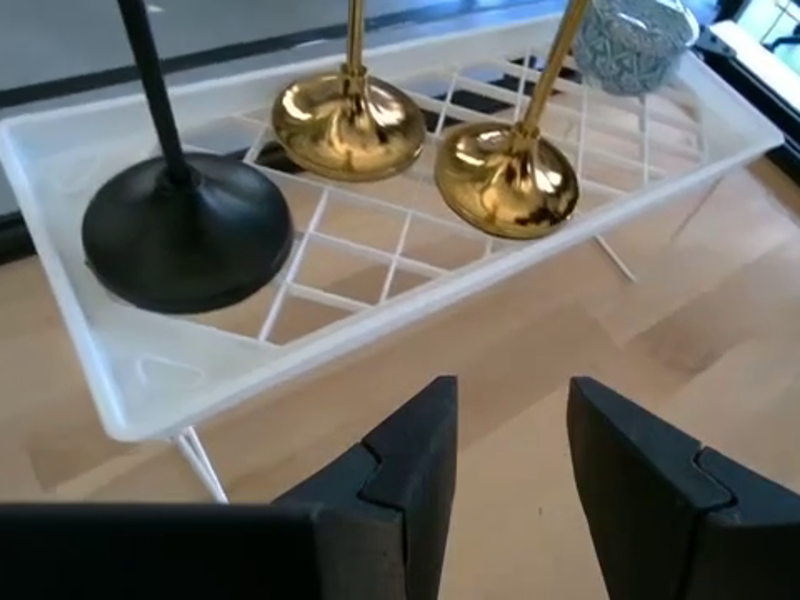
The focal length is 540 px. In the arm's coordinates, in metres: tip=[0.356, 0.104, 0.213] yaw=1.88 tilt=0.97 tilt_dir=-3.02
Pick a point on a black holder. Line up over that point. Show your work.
Black holder: pixel (184, 232)
Going straight down, the gripper lands at: (374, 566)
Offset right in the picture ≈ -0.090 m
Offset up in the picture ≈ 0.072 m
Picture right, in the arm's axes = (cos(yaw), sin(yaw)) = (cos(1.88), sin(1.88)) = (-0.304, 0.953)
Picture up, in the arm's axes = (-sin(yaw), cos(yaw)) = (-0.953, -0.304)
Move = offset right × picture right + offset up × picture up = -0.090 × (-0.304, 0.953) + 0.072 × (-0.953, -0.304) = (-0.041, -0.108) m
Target = tip + move = (0.356, 0.104) + (-0.041, -0.108) = (0.315, -0.004) m
Length of the move = √((-0.041)² + (-0.108)²) = 0.116 m
Lined up before moving (within 0.02 m)? 0.116 ≥ 0.02, so no
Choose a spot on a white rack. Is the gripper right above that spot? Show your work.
White rack: pixel (74, 334)
Going straight down, the gripper lands at: (374, 566)
Offset right in the picture ≈ -0.113 m
Offset up in the picture ≈ 0.036 m
Picture right, in the arm's axes = (cos(yaw), sin(yaw)) = (cos(1.88), sin(1.88)) = (-0.304, 0.953)
Picture up, in the arm's axes = (-sin(yaw), cos(yaw)) = (-0.953, -0.304)
Move = offset right × picture right + offset up × picture up = -0.113 × (-0.304, 0.953) + 0.036 × (-0.953, -0.304) = (0.000, -0.119) m
Target = tip + move = (0.356, 0.104) + (0.000, -0.119) = (0.356, -0.015) m
Length of the move = √(0.000² + (-0.119)²) = 0.119 m
Lined up (within 0.02 m)? 0.119 ≥ 0.02, so no
